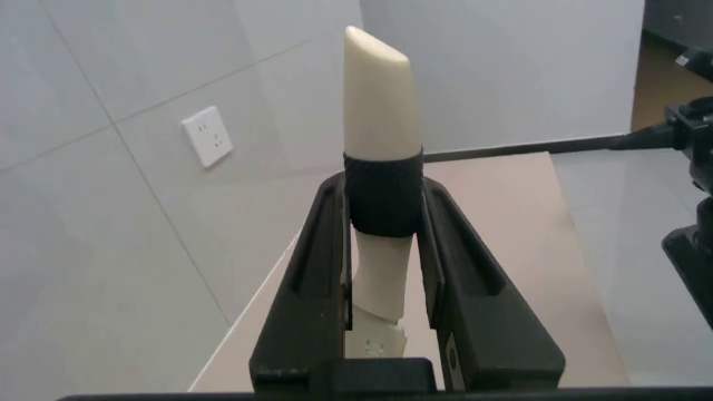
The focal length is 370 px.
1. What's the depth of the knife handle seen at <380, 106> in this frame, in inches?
3.7
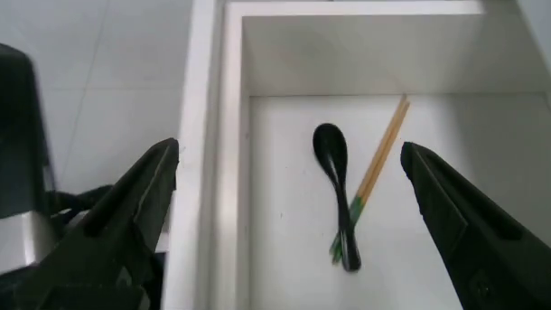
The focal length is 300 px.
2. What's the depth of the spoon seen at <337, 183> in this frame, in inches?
12.8
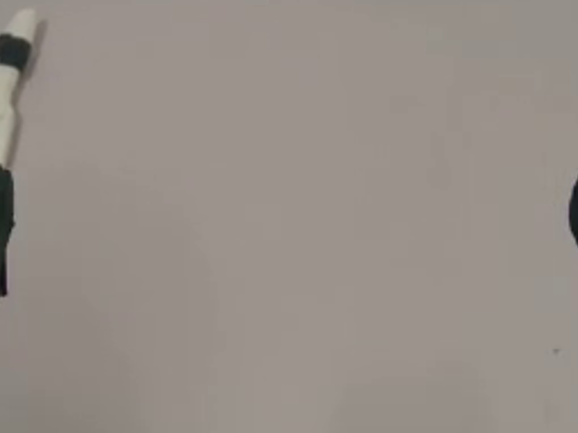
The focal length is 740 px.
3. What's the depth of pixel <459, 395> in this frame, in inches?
13.0
